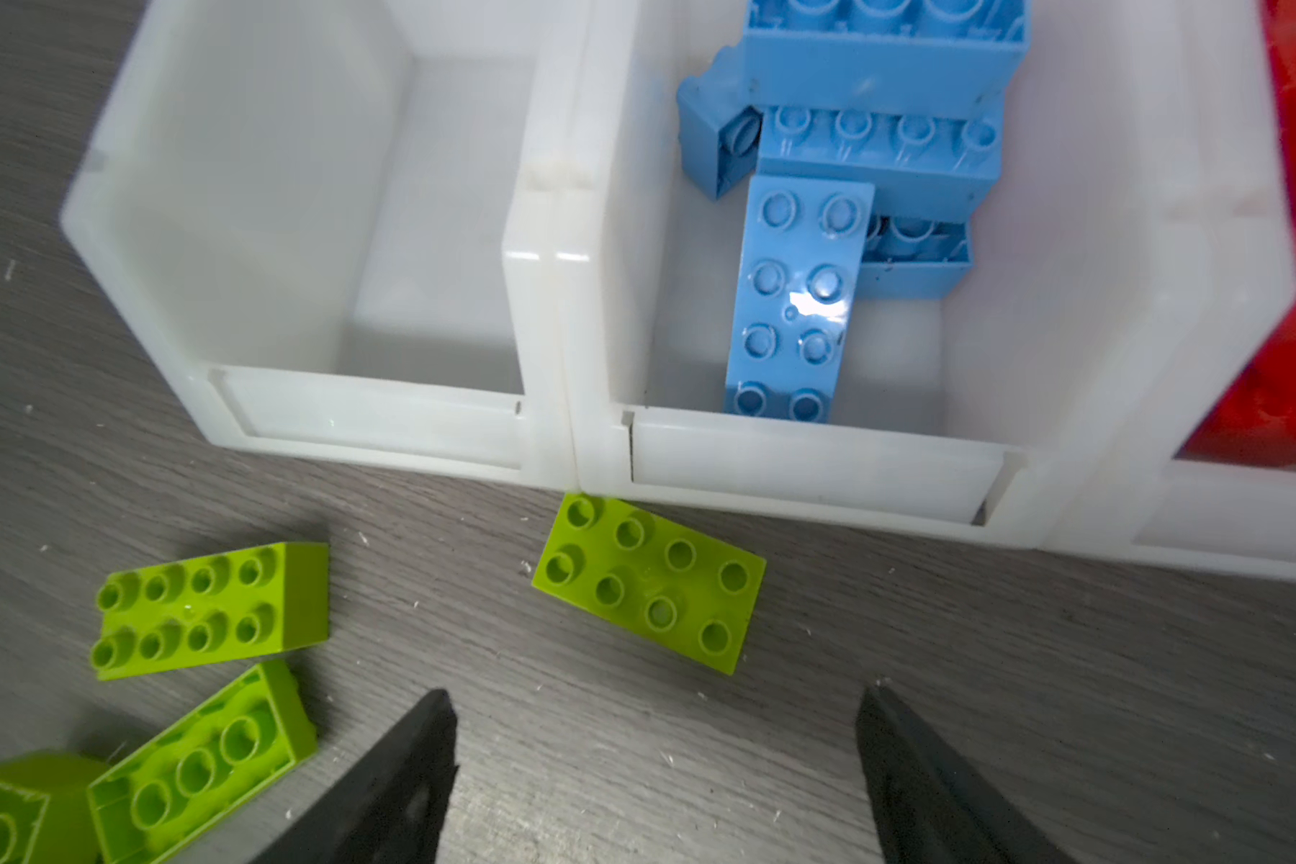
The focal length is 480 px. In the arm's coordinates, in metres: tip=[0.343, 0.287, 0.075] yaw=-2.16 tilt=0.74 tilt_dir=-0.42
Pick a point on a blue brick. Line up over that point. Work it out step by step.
Blue brick: at (808, 217)
Where the gripper would land: (686, 658)
Error right in the image: about 0.039 m
Error up in the image: about 0.108 m
Image right, in the arm's axes = (cos(yaw), sin(yaw)) = (cos(-2.16), sin(-2.16)) = (-0.556, -0.831)
Image up, in the arm's axes = (-sin(yaw), cos(yaw)) = (0.831, -0.556)
Move = error right * image right + error up * image up = 0.039 * (-0.556, -0.831) + 0.108 * (0.831, -0.556) = (0.068, -0.092) m
Target = tip + move = (0.343, 0.287) + (0.068, -0.092) = (0.411, 0.195) m
Length of the move = sqrt(0.068^2 + (-0.092)^2) = 0.114 m
Already lined up (within 0.02 m)? 0.114 >= 0.02, so no
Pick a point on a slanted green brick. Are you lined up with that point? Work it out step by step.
Slanted green brick: at (184, 781)
Where the gripper would land: (686, 658)
Error right in the image: about -0.156 m
Error up in the image: about -0.033 m
Image right, in the arm's axes = (cos(yaw), sin(yaw)) = (cos(-2.16), sin(-2.16)) = (-0.556, -0.831)
Image up, in the arm's axes = (-sin(yaw), cos(yaw)) = (0.831, -0.556)
Move = error right * image right + error up * image up = -0.156 * (-0.556, -0.831) + (-0.033) * (0.831, -0.556) = (0.059, 0.148) m
Target = tip + move = (0.343, 0.287) + (0.059, 0.148) = (0.402, 0.435) m
Length of the move = sqrt(0.059^2 + 0.148^2) = 0.159 m
Lined up (within 0.02 m)? 0.159 >= 0.02, so no
